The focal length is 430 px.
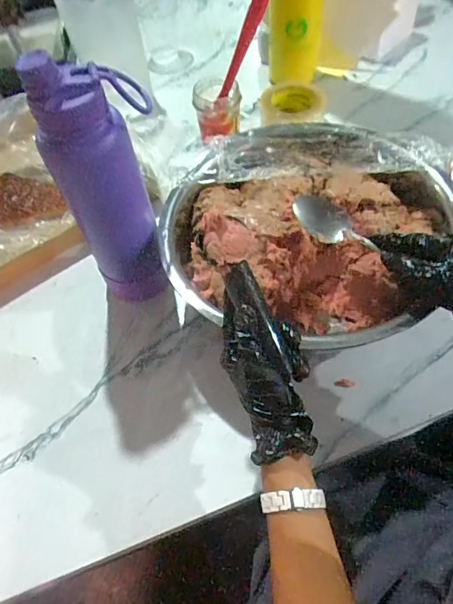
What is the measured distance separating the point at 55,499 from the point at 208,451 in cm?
17.1

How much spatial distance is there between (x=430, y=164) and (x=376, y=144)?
2.85 inches

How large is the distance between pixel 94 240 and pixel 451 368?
0.441 metres

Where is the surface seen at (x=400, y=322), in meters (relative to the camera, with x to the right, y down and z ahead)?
(0.166, 0.020, 0.415)

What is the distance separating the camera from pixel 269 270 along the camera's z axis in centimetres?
48.7

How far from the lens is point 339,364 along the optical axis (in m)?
0.511

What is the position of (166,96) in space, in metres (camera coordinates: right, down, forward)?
(-0.124, -0.419, 0.898)

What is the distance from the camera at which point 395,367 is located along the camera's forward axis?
50.5cm

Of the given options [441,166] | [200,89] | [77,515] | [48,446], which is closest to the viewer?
[77,515]

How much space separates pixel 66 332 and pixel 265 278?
0.922ft

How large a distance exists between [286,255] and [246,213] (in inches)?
2.93

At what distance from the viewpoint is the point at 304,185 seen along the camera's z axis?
0.546m

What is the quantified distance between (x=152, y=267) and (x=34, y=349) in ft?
0.632

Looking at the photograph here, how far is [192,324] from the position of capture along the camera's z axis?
0.538 metres

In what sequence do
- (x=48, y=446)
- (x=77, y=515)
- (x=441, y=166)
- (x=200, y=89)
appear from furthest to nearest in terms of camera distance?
(x=200, y=89) > (x=441, y=166) > (x=48, y=446) > (x=77, y=515)

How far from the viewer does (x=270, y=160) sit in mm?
576

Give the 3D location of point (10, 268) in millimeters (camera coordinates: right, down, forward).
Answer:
(-316, -49, 628)

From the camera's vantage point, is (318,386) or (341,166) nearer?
(318,386)

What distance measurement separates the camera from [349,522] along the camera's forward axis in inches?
18.53

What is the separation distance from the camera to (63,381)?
530mm

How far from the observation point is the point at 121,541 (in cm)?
42.2

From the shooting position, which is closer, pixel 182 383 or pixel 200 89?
pixel 182 383

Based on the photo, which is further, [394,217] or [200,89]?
[200,89]
